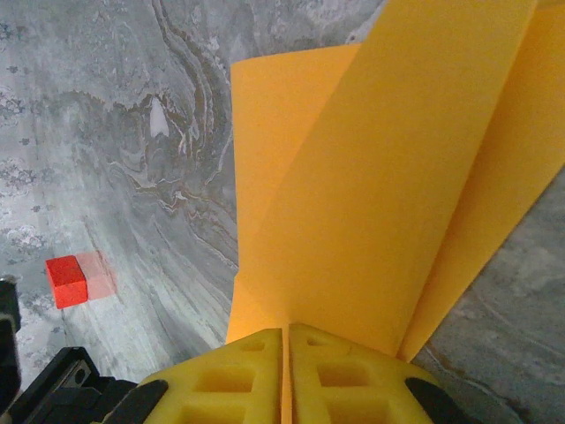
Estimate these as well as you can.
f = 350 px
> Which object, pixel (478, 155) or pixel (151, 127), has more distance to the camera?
Pixel (151, 127) is further.
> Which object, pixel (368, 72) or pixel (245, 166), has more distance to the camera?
Pixel (245, 166) is further.
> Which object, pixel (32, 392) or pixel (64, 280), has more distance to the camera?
Pixel (64, 280) is further.
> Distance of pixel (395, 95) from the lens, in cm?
It's 6.4 centimetres away.
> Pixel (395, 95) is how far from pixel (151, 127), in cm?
I get 13.0 centimetres.
